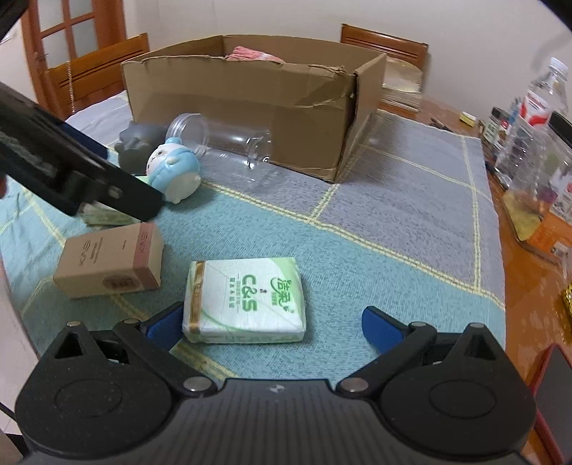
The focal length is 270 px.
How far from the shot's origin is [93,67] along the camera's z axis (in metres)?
0.57

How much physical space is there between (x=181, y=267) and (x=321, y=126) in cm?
15.1

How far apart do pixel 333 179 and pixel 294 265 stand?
0.369 ft

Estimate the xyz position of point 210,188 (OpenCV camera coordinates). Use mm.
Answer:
(-59, -50, 226)

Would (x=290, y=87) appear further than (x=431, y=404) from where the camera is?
Yes

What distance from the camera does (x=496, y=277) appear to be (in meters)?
0.17

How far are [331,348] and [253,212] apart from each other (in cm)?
11.9

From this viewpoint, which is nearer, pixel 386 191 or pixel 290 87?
pixel 290 87

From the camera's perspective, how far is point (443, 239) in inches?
7.62

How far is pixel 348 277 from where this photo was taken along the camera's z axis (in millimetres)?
170

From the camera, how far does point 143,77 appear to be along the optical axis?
23.2 cm

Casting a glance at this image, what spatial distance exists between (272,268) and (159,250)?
81 mm

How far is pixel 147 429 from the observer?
38mm

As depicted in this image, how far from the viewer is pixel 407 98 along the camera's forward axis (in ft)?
1.31

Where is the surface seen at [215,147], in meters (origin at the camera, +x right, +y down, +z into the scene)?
(-0.059, -0.093, 0.235)

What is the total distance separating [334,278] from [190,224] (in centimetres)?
11.4

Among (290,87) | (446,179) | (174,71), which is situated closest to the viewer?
(290,87)

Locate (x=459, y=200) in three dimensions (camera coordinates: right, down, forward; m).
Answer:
(0.192, -0.049, 0.231)

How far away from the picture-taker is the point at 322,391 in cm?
5.4

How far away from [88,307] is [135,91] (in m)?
0.26

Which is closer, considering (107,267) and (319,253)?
(107,267)

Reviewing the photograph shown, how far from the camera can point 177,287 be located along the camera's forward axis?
0.16 meters

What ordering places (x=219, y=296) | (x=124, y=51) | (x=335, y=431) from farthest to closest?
1. (x=124, y=51)
2. (x=219, y=296)
3. (x=335, y=431)
